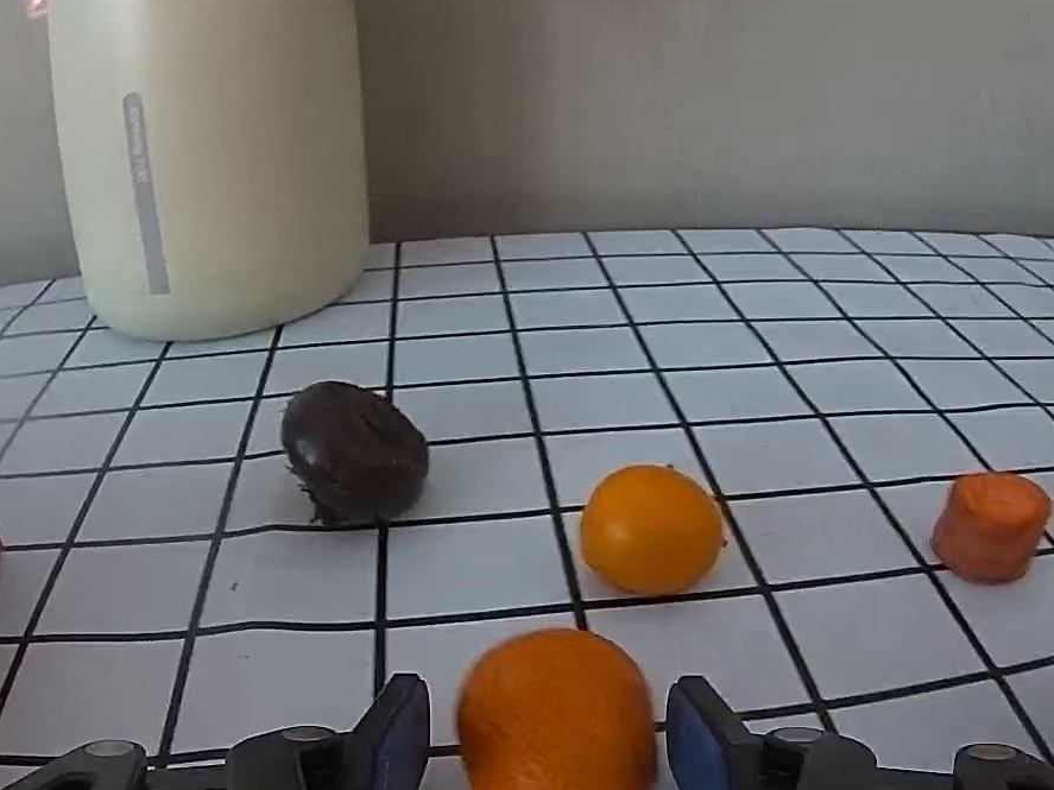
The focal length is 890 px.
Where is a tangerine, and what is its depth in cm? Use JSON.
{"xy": [652, 526], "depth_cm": 20.3}
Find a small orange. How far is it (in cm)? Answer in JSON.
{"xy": [553, 709], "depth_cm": 13.3}
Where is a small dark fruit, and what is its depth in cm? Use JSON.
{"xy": [355, 452], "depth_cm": 22.5}
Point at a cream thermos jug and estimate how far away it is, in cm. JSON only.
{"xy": [203, 39], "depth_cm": 27.9}
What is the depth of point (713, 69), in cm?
44.1
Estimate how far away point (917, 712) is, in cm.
18.3
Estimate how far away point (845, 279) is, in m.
0.400
